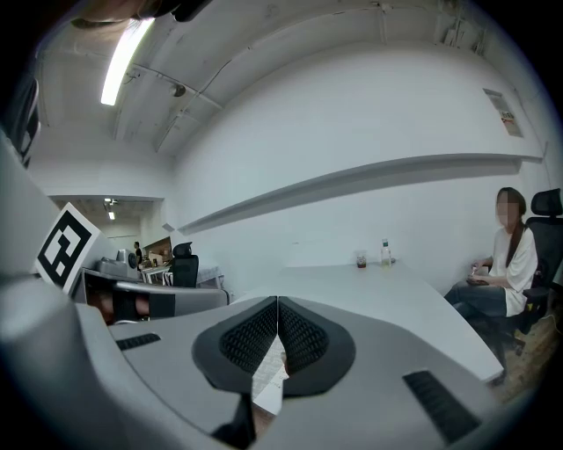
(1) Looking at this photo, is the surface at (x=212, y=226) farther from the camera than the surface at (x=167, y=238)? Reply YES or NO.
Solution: NO.
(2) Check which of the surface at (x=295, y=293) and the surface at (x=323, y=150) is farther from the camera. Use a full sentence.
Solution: Of the surface at (x=295, y=293) and the surface at (x=323, y=150), the one with the larger depth is the surface at (x=323, y=150).
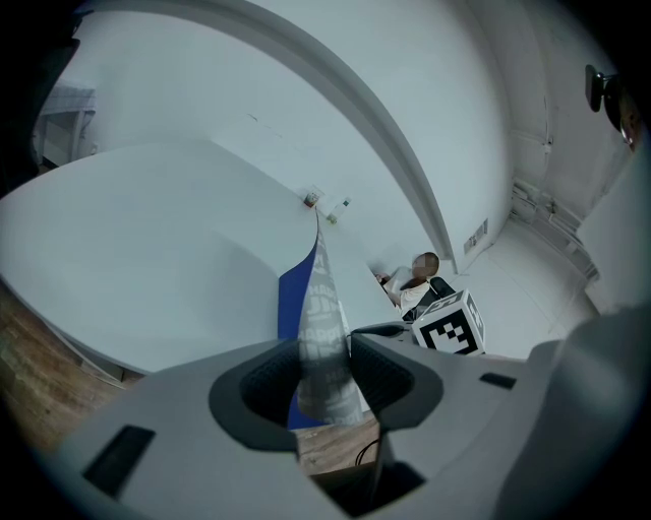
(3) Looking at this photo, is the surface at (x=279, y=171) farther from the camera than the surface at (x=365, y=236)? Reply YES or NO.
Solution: NO.
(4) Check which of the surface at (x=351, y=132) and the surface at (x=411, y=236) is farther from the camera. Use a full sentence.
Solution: Of the surface at (x=351, y=132) and the surface at (x=411, y=236), the one with the larger depth is the surface at (x=411, y=236).
